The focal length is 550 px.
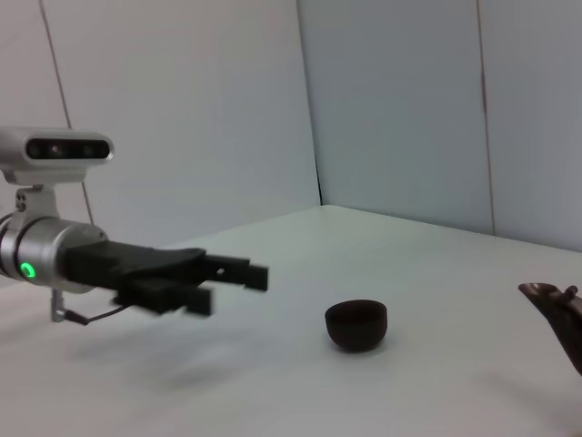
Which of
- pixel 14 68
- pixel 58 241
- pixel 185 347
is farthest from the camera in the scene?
pixel 14 68

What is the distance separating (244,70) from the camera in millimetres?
916

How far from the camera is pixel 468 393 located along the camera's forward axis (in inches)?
14.98

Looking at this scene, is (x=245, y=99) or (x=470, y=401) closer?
(x=470, y=401)

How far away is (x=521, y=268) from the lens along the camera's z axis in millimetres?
596

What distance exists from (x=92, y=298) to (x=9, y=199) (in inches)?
8.42

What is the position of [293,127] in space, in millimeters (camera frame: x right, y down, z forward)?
(-7, -164, 983)

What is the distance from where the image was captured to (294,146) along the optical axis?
991 millimetres

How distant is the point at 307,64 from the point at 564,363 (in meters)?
0.70

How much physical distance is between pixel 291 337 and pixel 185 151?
47.7 cm

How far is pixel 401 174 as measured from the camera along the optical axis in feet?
2.75

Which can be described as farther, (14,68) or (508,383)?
(14,68)

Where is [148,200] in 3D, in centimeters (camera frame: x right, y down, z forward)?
(-23.5, -3.0, 87.4)

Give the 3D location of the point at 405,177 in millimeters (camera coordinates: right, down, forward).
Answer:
(163, -65, 833)

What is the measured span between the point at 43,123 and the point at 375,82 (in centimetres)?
48.2

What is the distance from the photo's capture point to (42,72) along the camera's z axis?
0.77 metres

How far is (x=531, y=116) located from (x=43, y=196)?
51.4 centimetres

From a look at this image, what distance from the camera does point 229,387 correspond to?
432 millimetres

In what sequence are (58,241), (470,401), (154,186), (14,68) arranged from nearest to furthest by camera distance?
(470,401), (58,241), (14,68), (154,186)

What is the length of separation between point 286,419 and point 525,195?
430 mm

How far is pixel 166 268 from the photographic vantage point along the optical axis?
1.396 ft

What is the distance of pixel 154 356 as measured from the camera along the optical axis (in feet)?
1.65

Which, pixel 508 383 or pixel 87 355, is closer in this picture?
pixel 508 383
